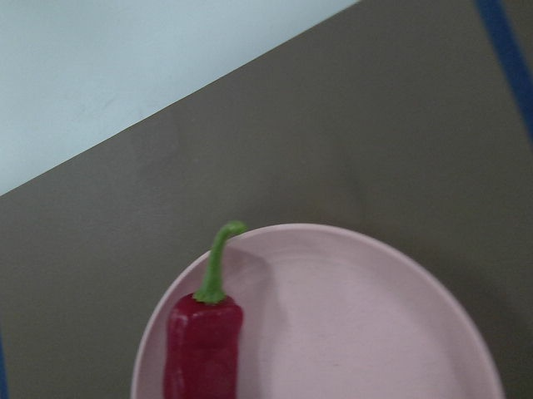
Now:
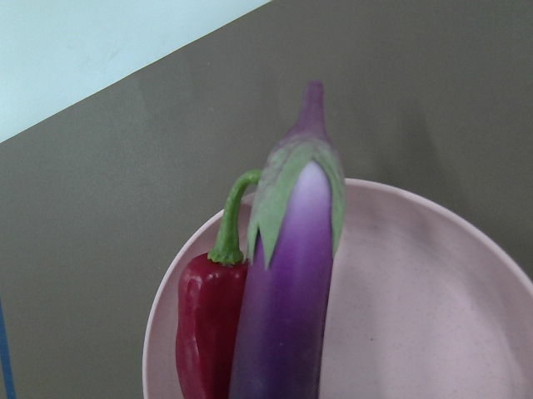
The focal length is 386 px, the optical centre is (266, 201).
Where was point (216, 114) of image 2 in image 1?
[200, 164]
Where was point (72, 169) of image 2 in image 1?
[70, 217]
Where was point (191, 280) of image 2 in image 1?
[178, 319]
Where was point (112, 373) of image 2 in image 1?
out of view
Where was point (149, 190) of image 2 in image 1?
[141, 235]
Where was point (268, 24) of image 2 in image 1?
[243, 85]
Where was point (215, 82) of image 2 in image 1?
[198, 136]
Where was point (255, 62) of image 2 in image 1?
[233, 118]
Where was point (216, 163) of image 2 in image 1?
[201, 208]
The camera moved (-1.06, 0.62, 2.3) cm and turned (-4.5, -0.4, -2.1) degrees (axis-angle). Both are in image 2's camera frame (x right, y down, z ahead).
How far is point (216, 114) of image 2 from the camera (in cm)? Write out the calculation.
Match in image 1: (200, 164)
Lens distortion: small
Corrected for the turn = (200, 164) rotated by (4.5, 0.4, 2.1) degrees = (204, 131)
Shift in y = 131 − 114 = 17 px
Pixels from centre = 131 − 201 = -70 px
Depth = (focal length × move down − pixels from centre × move ahead) / shift = (386 × 0.62 − (-70) × 2.3) / 17 = (239.32 − (-161)) / 17 = 400.32 / 17 = 23.5 cm
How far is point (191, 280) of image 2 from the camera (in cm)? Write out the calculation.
Match in image 1: (178, 319)
Lens distortion: small
Corrected for the turn = (178, 319) rotated by (4.5, 0.4, 2.1) degrees = (179, 283)
Shift in x = 179 − 191 = -12 px
Pixels from centre = 179 − 266 = -87 px
Depth = (focal length × move right − pixels from centre × move ahead) / shift = (386 × (-1.06) − (-87) × 2.3) / (-12) = (-409.16 − (-200.1)) / (-12) = -209.06 / (-12) = 17.4 cm
